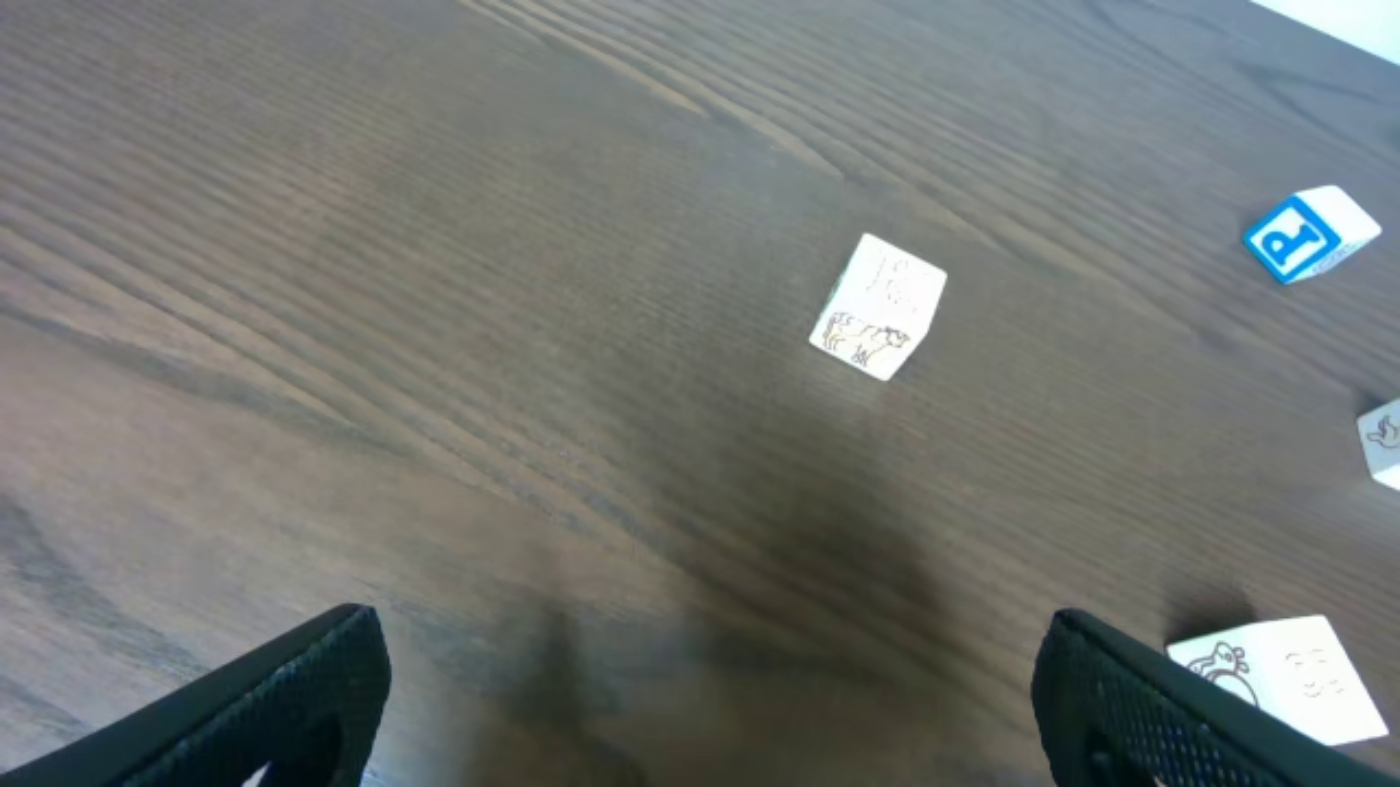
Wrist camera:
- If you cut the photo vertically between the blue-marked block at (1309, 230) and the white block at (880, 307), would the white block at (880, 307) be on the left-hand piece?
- yes
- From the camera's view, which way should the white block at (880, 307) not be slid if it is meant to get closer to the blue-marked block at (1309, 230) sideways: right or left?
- left
